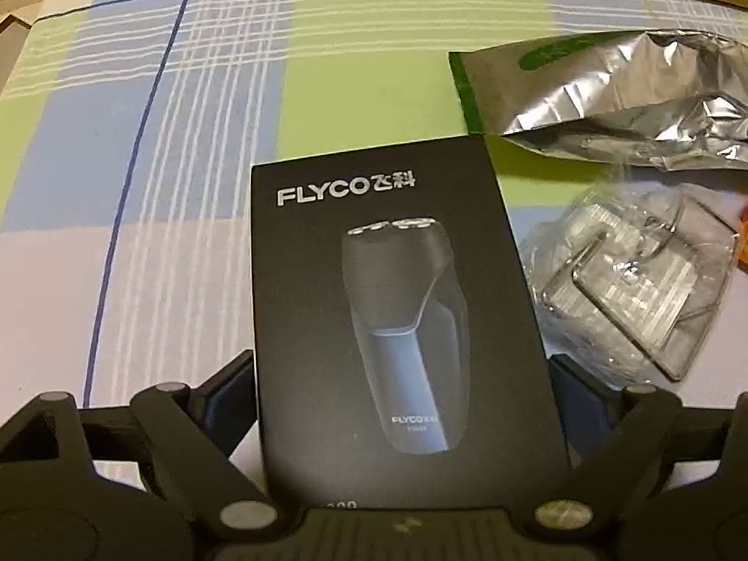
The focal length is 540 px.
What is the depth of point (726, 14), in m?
0.293
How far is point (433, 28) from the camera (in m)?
0.275
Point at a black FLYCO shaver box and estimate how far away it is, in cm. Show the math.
Pixel: (404, 381)
Opposite edges: (255, 351), (533, 315)
Size in the image = sqrt((533 - 255)^2 + (351 - 315)^2) = 280 px
Physical size: about 7.4 cm
Distance = focal length * physical size / size in the image = 540 * 7.4 / 280 = 14.3 cm
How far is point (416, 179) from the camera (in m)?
0.159
